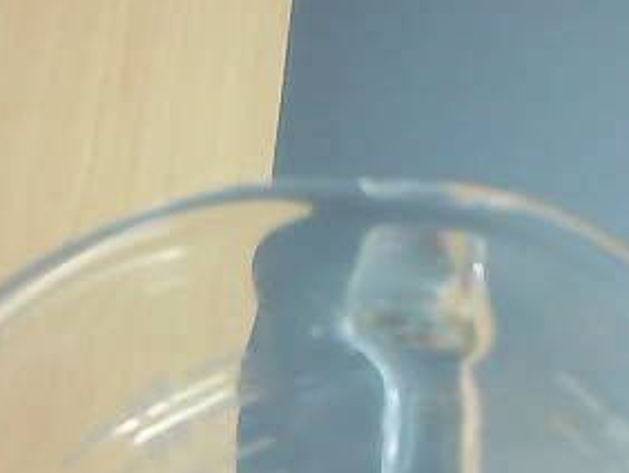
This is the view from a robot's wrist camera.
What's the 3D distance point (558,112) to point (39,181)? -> Approx. 0.348 m
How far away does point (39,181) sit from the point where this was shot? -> Approx. 0.481 m
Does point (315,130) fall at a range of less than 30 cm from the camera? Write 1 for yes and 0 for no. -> 0
